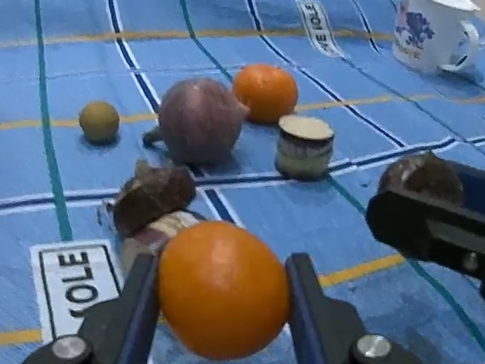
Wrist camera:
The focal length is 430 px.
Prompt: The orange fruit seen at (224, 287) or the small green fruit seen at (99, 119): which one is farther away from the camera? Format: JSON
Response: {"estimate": "small green fruit"}

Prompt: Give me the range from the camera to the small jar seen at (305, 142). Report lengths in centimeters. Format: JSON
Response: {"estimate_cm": 23.8}

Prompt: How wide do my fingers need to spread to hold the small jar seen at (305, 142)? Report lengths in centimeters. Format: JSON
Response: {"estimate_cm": 3.2}

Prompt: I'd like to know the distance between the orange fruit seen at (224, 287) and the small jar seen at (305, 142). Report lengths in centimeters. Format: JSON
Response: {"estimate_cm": 15.0}

